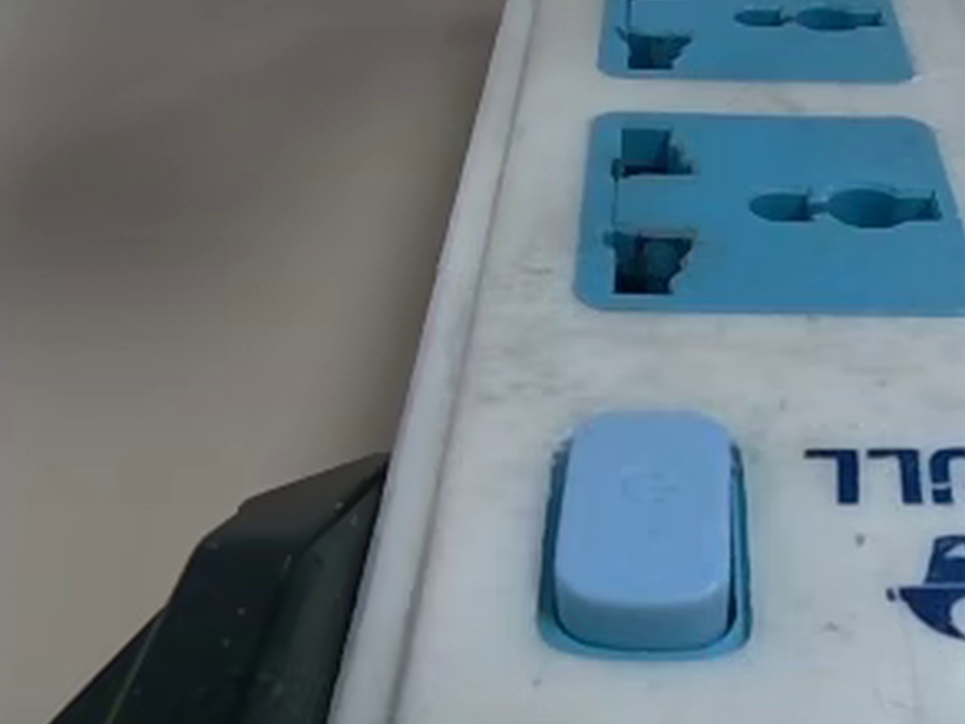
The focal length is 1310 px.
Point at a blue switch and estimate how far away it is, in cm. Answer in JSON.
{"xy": [642, 543], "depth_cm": 7.8}
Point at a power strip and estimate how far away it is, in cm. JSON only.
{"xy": [804, 679], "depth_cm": 7.5}
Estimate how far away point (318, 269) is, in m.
0.168
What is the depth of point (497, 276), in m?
0.108
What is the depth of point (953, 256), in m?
0.110
